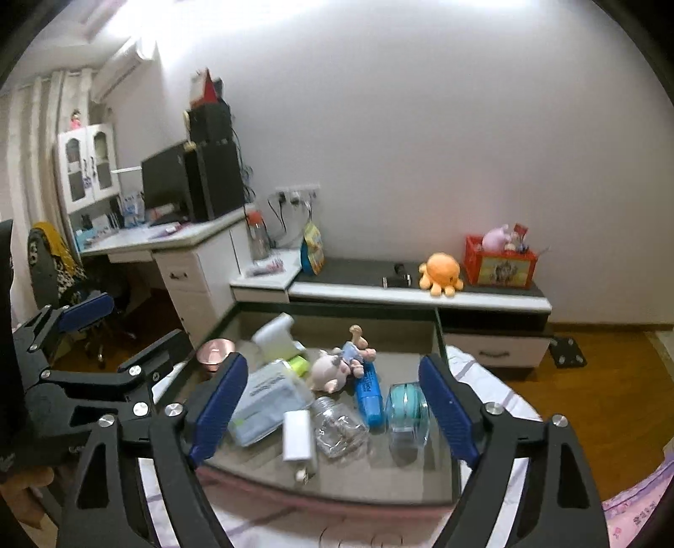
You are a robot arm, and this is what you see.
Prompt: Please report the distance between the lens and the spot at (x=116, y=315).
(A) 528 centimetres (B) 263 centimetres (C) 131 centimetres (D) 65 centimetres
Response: C

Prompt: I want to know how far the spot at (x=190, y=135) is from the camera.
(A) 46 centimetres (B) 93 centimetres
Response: B

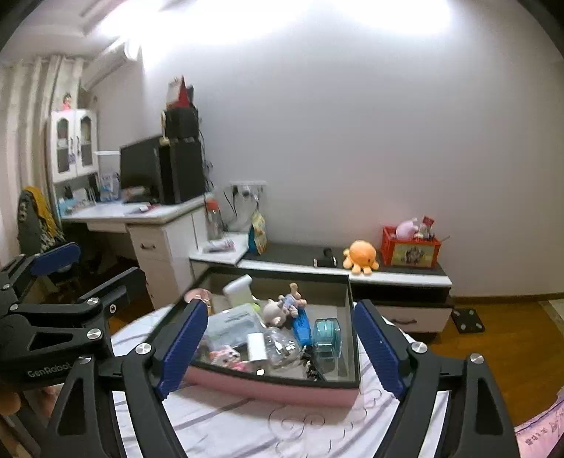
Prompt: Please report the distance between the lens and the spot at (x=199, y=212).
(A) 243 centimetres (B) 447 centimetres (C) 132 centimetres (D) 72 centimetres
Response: C

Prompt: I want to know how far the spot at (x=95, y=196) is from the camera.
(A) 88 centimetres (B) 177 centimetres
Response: B

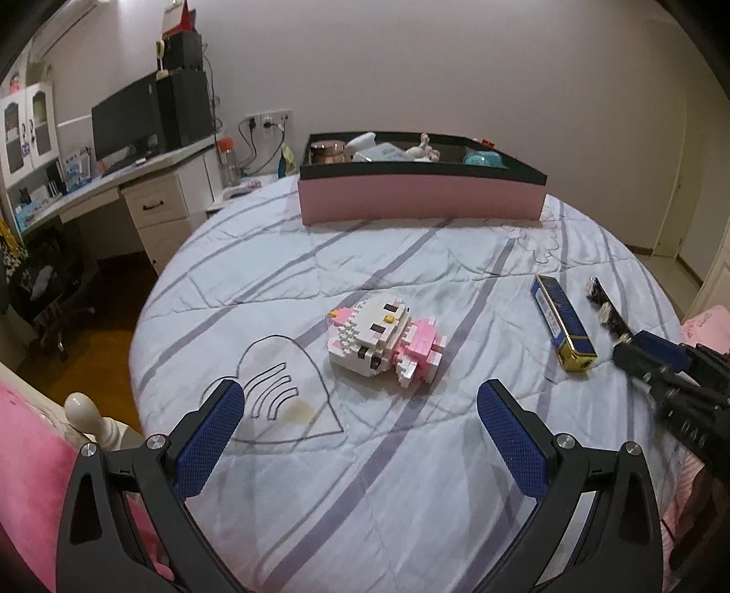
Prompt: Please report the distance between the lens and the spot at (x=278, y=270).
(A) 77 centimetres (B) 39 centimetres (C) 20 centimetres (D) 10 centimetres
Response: C

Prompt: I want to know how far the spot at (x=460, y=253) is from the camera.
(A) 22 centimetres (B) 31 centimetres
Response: A

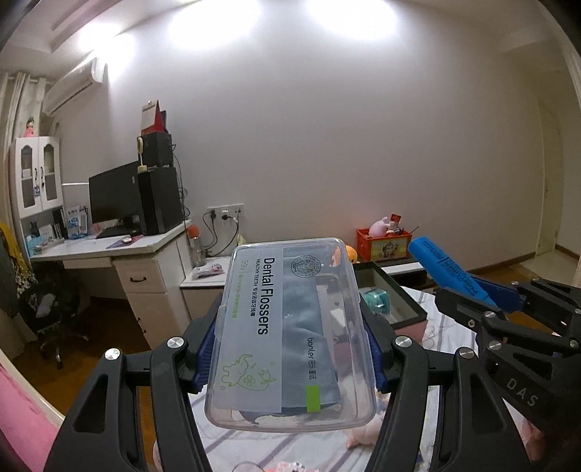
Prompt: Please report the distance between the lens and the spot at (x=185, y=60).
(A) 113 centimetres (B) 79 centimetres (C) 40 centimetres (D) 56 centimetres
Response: A

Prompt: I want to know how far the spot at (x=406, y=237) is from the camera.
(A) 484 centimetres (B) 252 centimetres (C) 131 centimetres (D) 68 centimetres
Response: C

